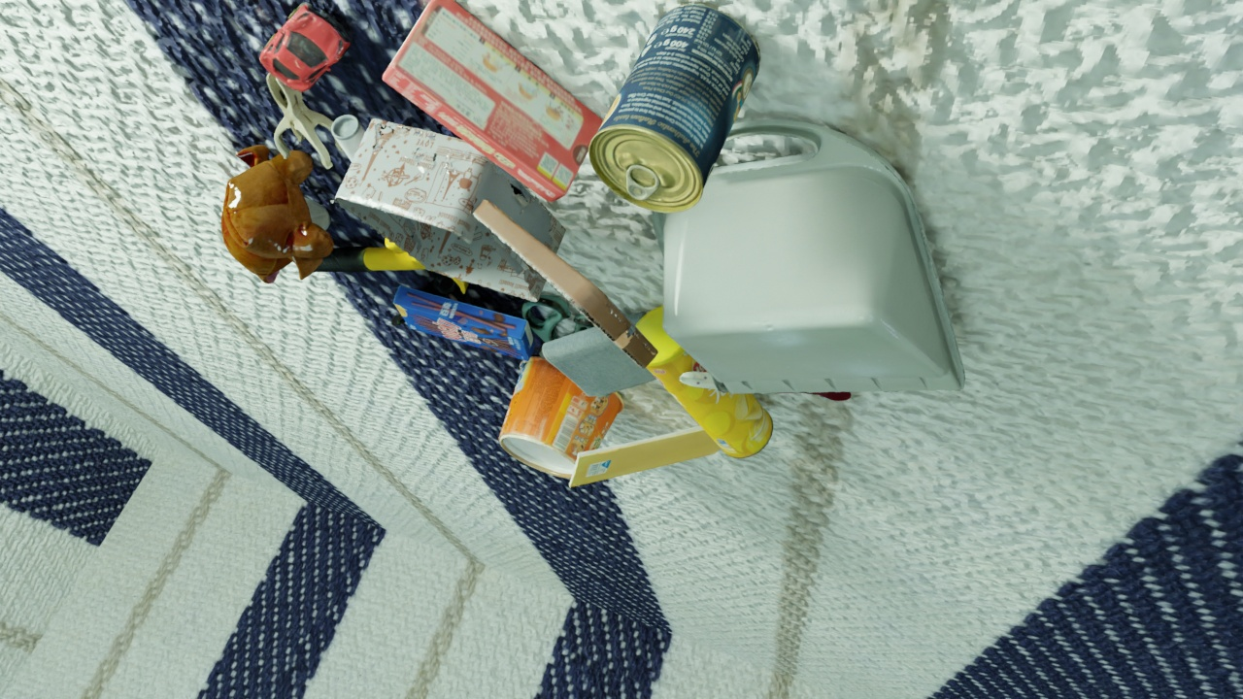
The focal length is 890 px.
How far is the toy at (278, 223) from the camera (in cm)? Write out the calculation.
Edge pixels: (264, 146), (264, 282)
True size ≈ 14.7 cm
Size in the image = 282 − 146 = 136 px
Distance from the camera = focal length × true size ÷ size in the image = 890 × 14.7 ÷ 136 = 96.2 cm
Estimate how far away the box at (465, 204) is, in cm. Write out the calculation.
Edge pixels: (334, 122), (656, 352)
True size ≈ 33.5 cm
Size in the image = √((656 − 334)² + (352 − 122)²) = 396 px
Distance from the camera = focal length × true size ÷ size in the image = 890 × 33.5 ÷ 396 = 75.3 cm
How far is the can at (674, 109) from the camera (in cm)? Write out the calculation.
Edge pixels: (725, 14), (631, 203)
True size ≈ 13.3 cm
Size in the image = √((725 − 631)² + (203 − 14)²) = 211 px
Distance from the camera = focal length × true size ÷ size in the image = 890 × 13.3 ÷ 211 = 56.1 cm
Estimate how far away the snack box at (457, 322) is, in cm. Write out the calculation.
Edge pixels: (393, 304), (540, 344)
True size ≈ 17.8 cm
Size in the image = √((540 − 393)² + (344 − 304)²) = 152 px
Distance from the camera = focal length × true size ÷ size in the image = 890 × 17.8 ÷ 152 = 104.2 cm
